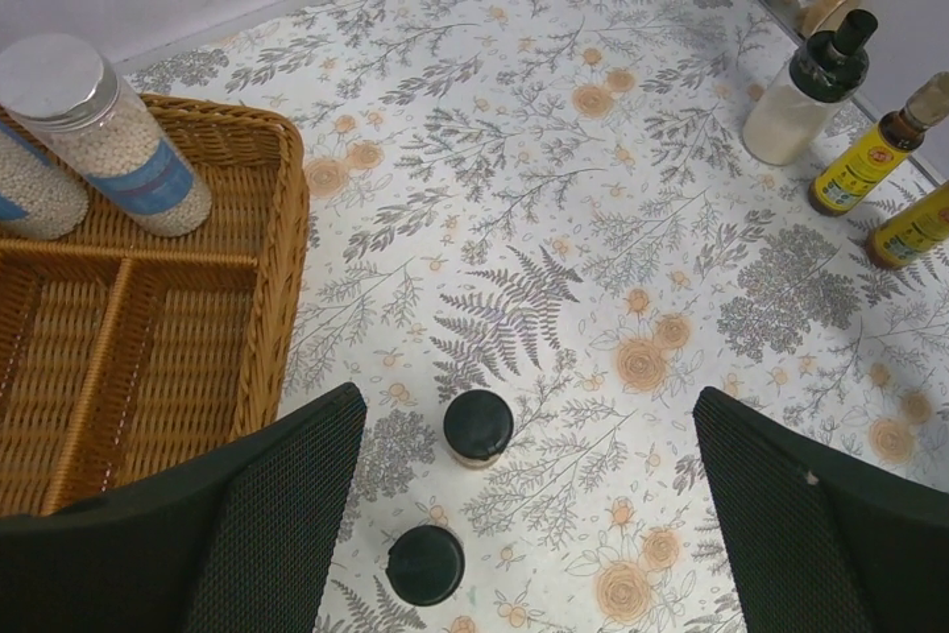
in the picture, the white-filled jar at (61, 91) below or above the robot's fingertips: Above.
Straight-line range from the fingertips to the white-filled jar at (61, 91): 13.4 in.
